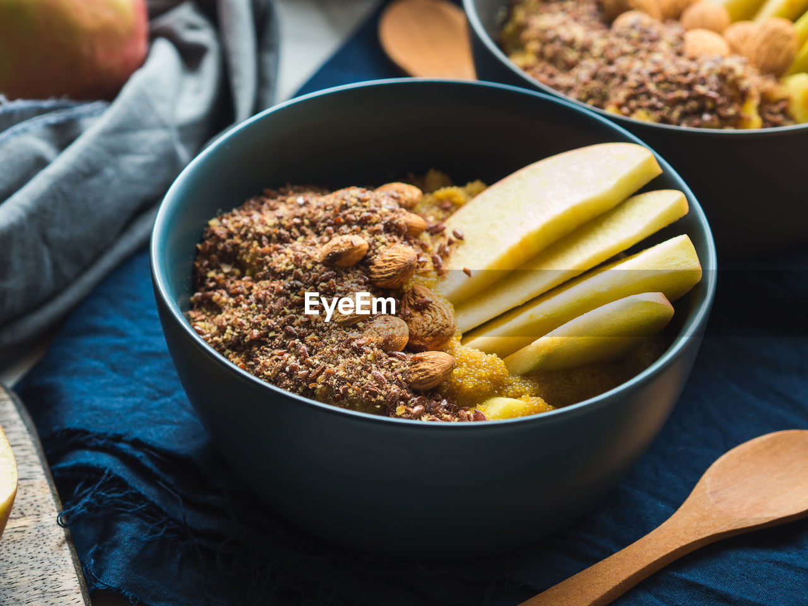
Q1. Judging from the image, how far is the almond at <427, 319> from the apple slice at <592, 293> (cm)? Format: JSON
A1. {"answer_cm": 4.5}

Q2. The apple slice at <592, 293>, length end to end (cm)? Format: JSON
A2. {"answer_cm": 6.7}

Q3. I need the width of the almond at <427, 319>. (in cm) Format: JSON
A3. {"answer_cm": 1.2}

Q4. Looking at this photo, what's the depth of the almond at <427, 319> (cm)? Format: JSON
A4. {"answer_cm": 30.1}

